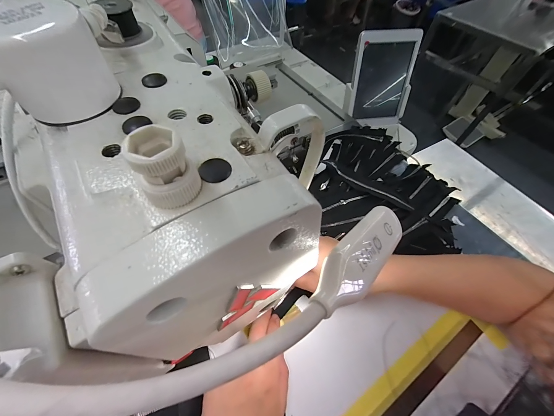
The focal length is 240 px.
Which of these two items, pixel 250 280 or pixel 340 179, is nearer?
pixel 250 280

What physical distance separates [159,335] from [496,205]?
93.7 cm

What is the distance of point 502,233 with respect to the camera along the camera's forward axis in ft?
2.308

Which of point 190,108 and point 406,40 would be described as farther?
point 406,40

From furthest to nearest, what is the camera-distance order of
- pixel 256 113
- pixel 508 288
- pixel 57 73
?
pixel 256 113, pixel 508 288, pixel 57 73

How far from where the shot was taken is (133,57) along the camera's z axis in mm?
140

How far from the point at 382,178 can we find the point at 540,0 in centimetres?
188.2

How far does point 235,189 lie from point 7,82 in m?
0.097

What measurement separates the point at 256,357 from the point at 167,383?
2.9 centimetres

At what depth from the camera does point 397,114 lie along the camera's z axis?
2.057ft

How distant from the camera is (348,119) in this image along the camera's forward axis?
546mm

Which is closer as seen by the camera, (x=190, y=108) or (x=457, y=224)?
(x=190, y=108)

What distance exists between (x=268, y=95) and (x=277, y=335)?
14.8 centimetres

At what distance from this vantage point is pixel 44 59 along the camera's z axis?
0.306 ft

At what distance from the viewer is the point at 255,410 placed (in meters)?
0.214

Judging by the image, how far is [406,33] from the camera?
51.2cm

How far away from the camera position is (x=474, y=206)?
72.2cm

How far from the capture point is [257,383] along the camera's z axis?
8.74 inches

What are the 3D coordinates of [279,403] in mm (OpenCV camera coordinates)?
(2, 190, 232)

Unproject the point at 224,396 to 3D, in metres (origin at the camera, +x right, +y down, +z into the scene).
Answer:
(-0.048, 0.170, 0.215)

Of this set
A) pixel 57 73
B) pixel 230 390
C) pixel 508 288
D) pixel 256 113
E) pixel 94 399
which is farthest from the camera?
pixel 256 113

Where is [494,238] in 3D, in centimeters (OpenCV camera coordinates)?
(34.4, 4.8, 37.7)

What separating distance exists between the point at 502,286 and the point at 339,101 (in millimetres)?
610
